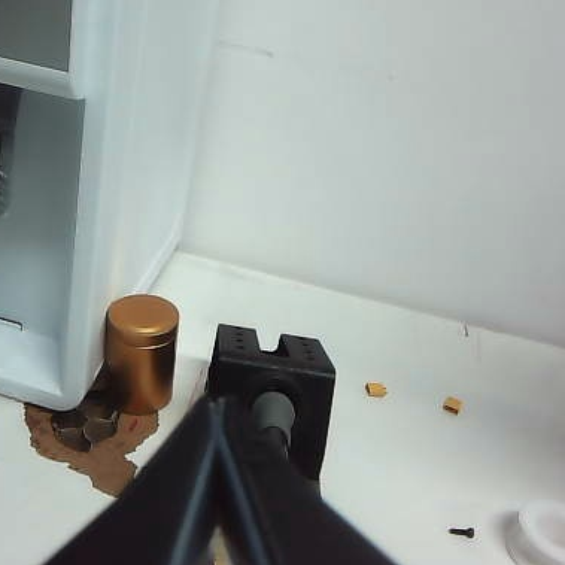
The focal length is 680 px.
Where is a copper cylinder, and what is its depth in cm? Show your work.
Pixel: (140, 319)
Edge pixels: (134, 413), (144, 295)
Span in pixels = √((144 − 134)² + (413 − 295)²) = 118 px
Actual span ≈ 7.6 cm
Distance = focal length × actual span ÷ span in pixels = 680 × 7.6 ÷ 118 = 43.8 cm
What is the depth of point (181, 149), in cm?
53.0
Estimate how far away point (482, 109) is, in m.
0.54
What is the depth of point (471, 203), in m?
0.57
